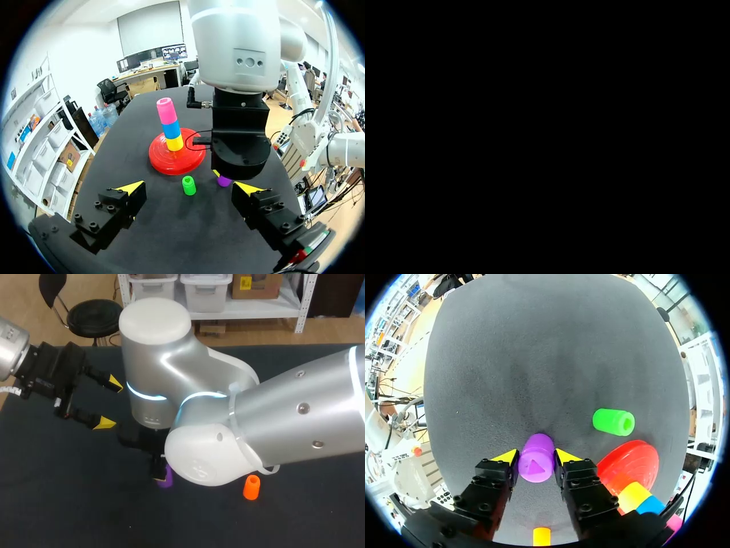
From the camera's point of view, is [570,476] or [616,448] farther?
[616,448]

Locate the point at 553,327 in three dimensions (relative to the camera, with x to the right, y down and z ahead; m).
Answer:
(0.019, -0.110, 0.140)

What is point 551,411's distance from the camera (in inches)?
5.43

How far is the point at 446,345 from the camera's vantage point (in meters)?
0.14

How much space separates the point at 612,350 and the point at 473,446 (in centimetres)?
23.7

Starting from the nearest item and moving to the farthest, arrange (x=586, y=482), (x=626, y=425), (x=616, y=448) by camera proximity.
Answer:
(x=586, y=482) → (x=626, y=425) → (x=616, y=448)

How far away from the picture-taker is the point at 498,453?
13.8cm

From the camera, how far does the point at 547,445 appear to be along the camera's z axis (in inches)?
3.91

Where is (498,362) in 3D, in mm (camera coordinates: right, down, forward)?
(-53, -57, 140)

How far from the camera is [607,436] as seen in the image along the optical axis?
0.14m

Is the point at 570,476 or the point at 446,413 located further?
the point at 446,413

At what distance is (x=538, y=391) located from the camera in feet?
0.45

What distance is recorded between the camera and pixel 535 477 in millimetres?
79

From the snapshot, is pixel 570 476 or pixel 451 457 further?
pixel 451 457

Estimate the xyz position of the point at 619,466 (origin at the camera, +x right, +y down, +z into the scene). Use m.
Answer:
(0.100, 0.075, 0.114)

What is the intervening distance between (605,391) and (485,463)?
15.2 centimetres

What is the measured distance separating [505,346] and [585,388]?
0.12 metres

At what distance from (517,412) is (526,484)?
3.83 inches

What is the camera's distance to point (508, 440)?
13.8 centimetres

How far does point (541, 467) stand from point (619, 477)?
0.12 meters

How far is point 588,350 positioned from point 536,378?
0.08 metres

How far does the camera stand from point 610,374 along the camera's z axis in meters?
0.14

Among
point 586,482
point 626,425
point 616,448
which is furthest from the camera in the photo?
point 616,448
